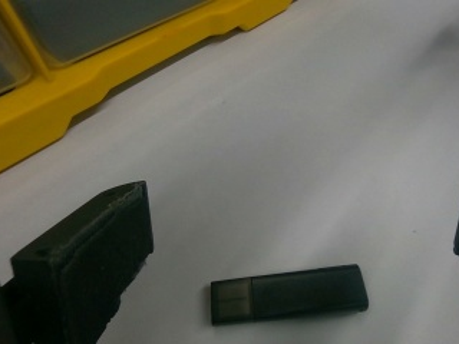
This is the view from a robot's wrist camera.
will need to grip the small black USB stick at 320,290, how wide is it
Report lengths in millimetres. 15 millimetres.
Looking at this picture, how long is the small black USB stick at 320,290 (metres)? 0.061 metres.
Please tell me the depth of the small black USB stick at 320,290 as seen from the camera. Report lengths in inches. 4.8 inches.
